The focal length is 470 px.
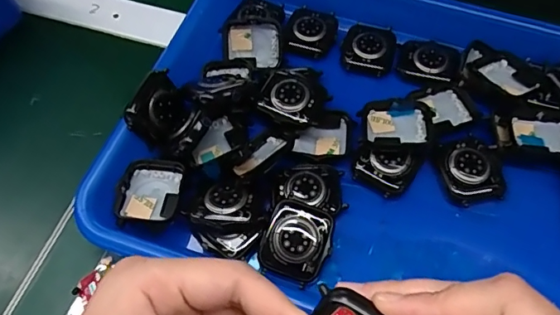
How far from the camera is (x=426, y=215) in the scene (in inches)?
11.10

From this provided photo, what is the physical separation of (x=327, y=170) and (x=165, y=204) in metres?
0.099

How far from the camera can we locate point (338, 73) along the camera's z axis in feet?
1.090

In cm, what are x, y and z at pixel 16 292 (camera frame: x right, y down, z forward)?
(-15.6, 8.0, 27.9)

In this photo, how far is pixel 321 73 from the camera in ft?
1.083

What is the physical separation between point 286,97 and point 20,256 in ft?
0.629

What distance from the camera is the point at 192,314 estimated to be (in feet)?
0.585

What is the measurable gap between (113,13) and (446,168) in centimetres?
29.2

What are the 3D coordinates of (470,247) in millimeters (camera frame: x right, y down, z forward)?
(111, 52, 274)

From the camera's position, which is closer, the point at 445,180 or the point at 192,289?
the point at 192,289

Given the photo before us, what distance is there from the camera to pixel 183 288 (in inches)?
6.57

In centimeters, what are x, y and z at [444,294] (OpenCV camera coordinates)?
(5.4, 4.5, 15.4)

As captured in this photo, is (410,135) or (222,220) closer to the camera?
(222,220)

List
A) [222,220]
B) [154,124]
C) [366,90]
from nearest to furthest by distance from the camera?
1. [222,220]
2. [154,124]
3. [366,90]

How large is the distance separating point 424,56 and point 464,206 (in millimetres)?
112

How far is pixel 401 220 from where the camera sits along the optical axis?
0.921ft

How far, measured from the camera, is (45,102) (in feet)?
1.159

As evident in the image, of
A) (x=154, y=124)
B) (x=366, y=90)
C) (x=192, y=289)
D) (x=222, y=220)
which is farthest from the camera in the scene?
(x=366, y=90)

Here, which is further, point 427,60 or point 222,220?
point 427,60

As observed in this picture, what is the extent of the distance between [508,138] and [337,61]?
12.3cm

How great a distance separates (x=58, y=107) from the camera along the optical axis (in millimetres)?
356

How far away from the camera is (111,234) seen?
0.258 meters

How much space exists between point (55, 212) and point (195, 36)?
15.0cm
